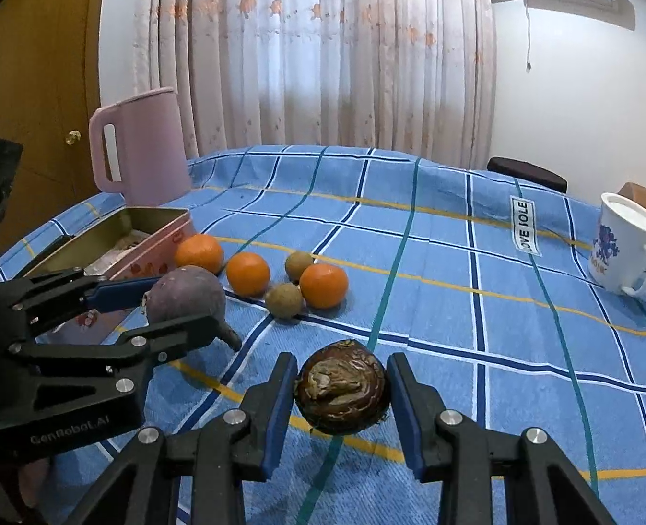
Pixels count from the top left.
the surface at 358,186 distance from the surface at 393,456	0.362 meters.
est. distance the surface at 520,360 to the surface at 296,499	0.166 meters.
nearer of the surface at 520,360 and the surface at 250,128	The surface at 520,360.
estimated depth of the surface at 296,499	0.102 meters.
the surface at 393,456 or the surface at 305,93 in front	The surface at 393,456.
